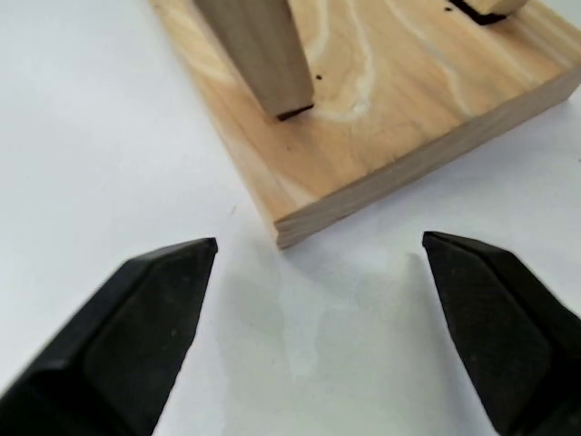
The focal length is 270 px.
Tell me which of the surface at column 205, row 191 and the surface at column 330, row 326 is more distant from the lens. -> The surface at column 205, row 191
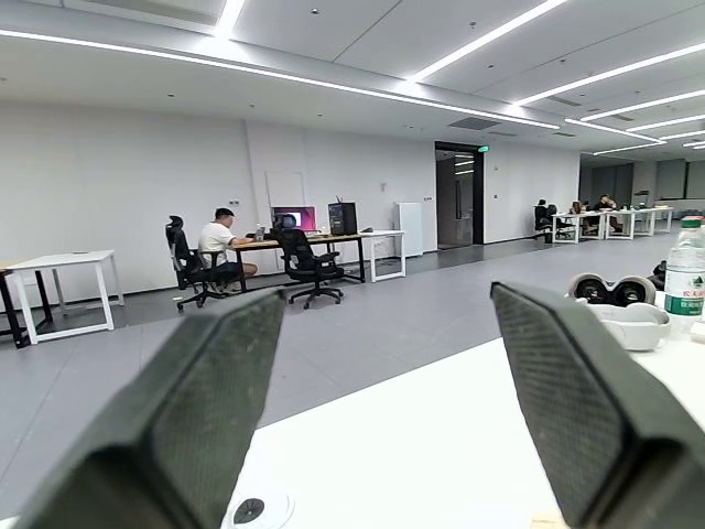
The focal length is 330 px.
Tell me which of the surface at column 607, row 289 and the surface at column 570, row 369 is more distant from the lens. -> The surface at column 607, row 289
